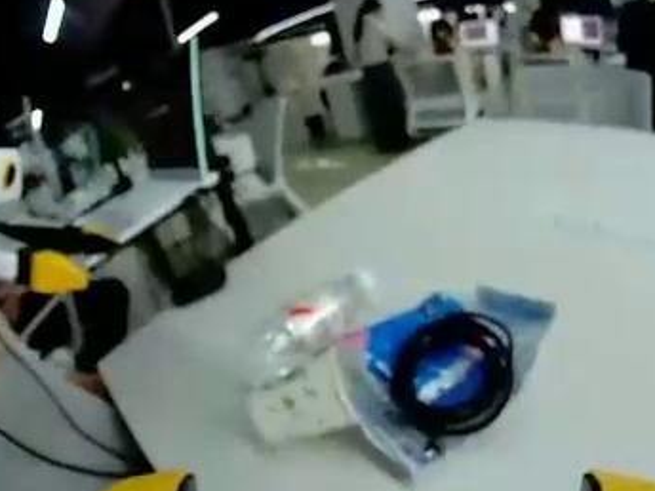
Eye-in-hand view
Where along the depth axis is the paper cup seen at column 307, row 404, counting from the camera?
About 30.1cm.
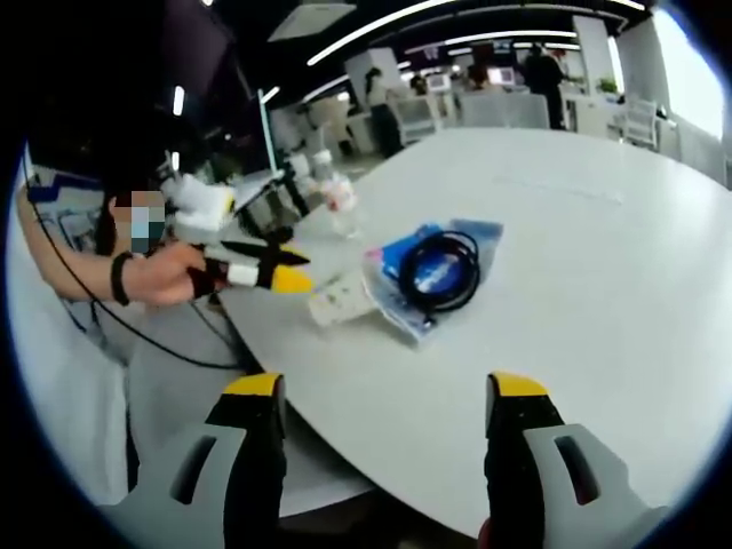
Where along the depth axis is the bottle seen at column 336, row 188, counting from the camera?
About 40.8cm.
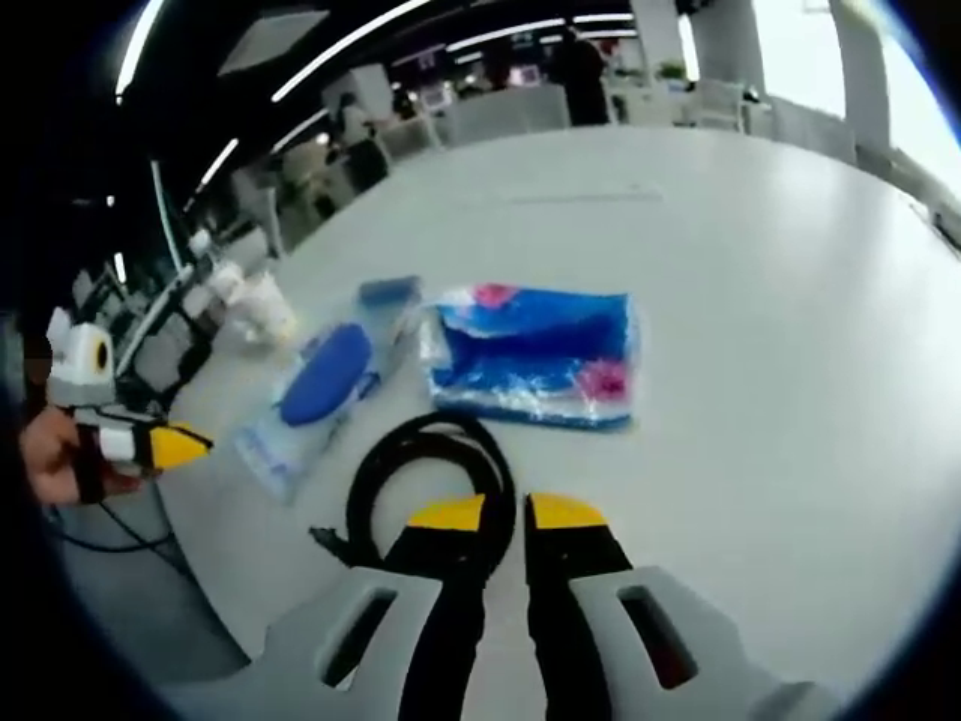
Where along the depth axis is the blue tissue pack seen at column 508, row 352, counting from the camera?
About 19.8cm.
